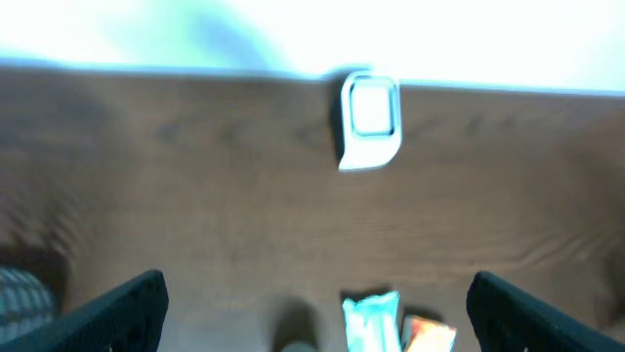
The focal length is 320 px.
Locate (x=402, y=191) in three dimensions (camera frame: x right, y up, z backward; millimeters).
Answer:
(148, -25, -533)

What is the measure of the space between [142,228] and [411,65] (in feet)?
1.577

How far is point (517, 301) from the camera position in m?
0.074

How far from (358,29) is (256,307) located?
0.403 m

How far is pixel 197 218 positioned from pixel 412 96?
0.430 metres

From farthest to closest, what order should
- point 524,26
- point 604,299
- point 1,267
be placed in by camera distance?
point 604,299 → point 524,26 → point 1,267

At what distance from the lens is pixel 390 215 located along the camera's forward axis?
1.688 feet

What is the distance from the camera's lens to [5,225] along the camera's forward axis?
380 millimetres

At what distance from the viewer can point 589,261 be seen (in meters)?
0.597

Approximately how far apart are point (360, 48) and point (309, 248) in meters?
0.307

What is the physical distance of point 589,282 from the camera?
1.913 ft

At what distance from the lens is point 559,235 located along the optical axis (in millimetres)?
595

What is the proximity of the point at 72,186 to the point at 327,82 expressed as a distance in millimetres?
406

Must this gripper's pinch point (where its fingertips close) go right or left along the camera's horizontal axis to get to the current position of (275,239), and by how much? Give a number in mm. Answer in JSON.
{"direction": "left", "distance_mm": 55}

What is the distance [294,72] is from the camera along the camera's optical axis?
52.1 cm

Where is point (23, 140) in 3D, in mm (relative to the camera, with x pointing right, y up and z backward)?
(-380, 47, -410)

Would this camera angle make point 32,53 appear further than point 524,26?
No

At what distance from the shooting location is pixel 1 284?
1.022 feet

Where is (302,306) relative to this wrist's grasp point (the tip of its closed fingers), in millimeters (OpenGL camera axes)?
(-17, -147, -346)

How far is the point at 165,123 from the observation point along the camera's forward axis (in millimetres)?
461

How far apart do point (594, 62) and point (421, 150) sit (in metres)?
0.377

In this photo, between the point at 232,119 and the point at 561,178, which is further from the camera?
the point at 561,178

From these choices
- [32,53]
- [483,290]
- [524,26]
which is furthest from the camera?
[524,26]

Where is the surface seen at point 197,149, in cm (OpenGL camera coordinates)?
(-17.1, 4.0, -46.3)

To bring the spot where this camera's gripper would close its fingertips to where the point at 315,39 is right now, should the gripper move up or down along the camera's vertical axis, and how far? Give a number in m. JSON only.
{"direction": "up", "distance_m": 0.226}

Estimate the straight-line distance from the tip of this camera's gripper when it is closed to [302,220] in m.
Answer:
0.381

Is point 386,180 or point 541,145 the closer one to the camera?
point 386,180
